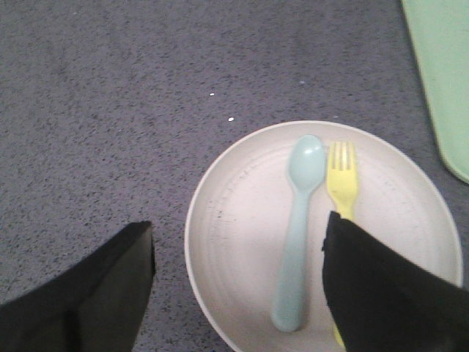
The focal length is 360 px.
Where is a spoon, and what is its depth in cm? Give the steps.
Pixel: (306, 164)
Edges: (287, 332), (310, 135)
Apparent size = sqrt((310 - 287)**2 + (332 - 135)**2) = 198 px
Physical size ~ 16.0 cm
Distance from the camera = focal length * physical size / apparent size = 360 * 16.0 / 198 = 29.1 cm
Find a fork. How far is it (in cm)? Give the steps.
Pixel: (342, 175)
Edges: (326, 180), (357, 180)
Apparent size = 357 - 326 = 31 px
Physical size ~ 2.6 cm
Distance from the camera = focal length * physical size / apparent size = 360 * 2.6 / 31 = 30.2 cm
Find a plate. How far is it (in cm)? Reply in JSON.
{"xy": [237, 223], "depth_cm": 30.5}
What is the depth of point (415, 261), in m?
0.276
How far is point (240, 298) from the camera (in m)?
0.277
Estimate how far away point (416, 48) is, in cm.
36.4
